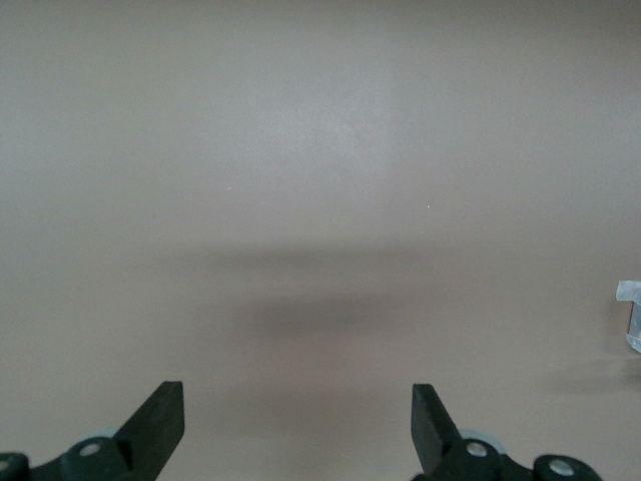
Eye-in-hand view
Compute the depth of point (x=343, y=438) in camera coordinates. Measure in centimetres. Just the number.
=> 60.0
Along the viewing direction, how far away is point (x=363, y=220)? Measure in centimetres. Just the number.
=> 53.6
What distance is point (x=495, y=414) from the camera at? Measure in centimetres. Just the number.
=> 59.6
How far away does point (x=14, y=135) sit from the point where this was shot? Measure in centimetres. Just the number.
=> 50.8
what depth is point (x=21, y=398) at
Measure in centimetres. Just the number.
=> 57.8
how far away is point (x=14, y=135) from point (x=41, y=230)
Measure in centimetres. Just the number.
=> 12.8
